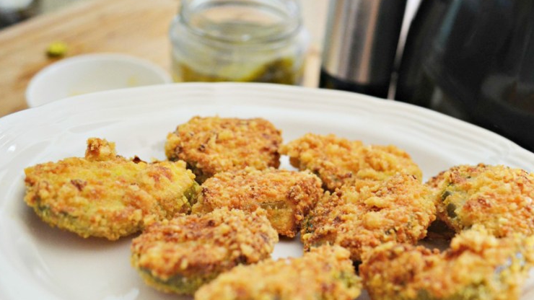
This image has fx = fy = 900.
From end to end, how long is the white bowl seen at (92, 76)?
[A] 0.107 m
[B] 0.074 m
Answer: [B] 0.074 m
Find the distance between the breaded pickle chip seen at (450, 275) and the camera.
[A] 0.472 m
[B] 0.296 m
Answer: [B] 0.296 m
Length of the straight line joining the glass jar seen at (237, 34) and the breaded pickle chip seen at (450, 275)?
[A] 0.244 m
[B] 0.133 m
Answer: [A] 0.244 m
